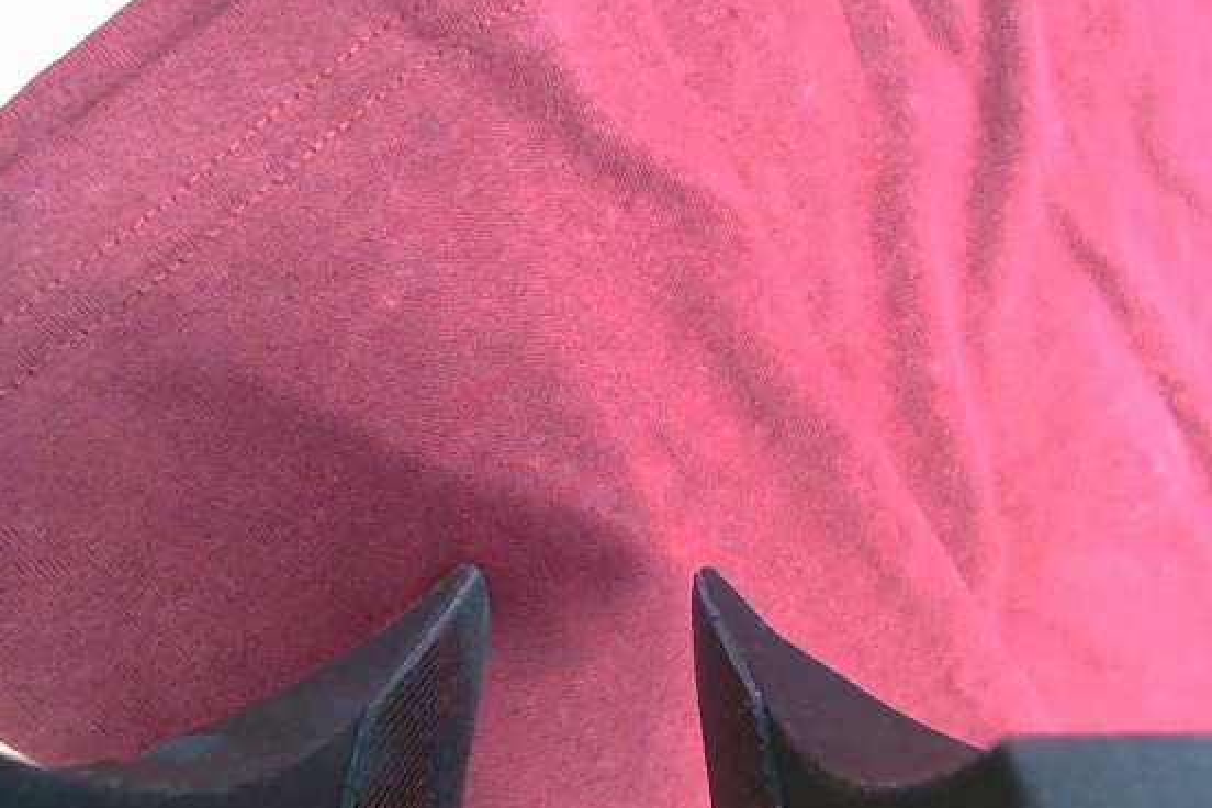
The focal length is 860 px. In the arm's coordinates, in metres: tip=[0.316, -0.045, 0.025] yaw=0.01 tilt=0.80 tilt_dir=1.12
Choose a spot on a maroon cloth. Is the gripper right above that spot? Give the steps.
Maroon cloth: at (866, 279)
Going straight down, the gripper lands at: (566, 578)
Gap right in the picture ≈ 0.065 m
Gap up in the picture ≈ 0.054 m
Picture right, in the arm's axes = (cos(yaw), sin(yaw)) = (cos(0.01), sin(0.01)) = (1.000, 0.010)
Picture up, in the arm's axes = (-sin(yaw), cos(yaw)) = (-0.010, 1.000)
Move = gap right · picture right + gap up · picture up = 0.065 · (1.000, 0.010) + 0.054 · (-0.010, 1.000) = (0.064, 0.055) m
Goal = tip + move = (0.316, -0.045) + (0.064, 0.055) = (0.380, 0.010) m
Distance to move = √(0.064² + 0.055²) = 0.084 m
Lined up (within 0.02 m)? 0.084 ≥ 0.02, so no
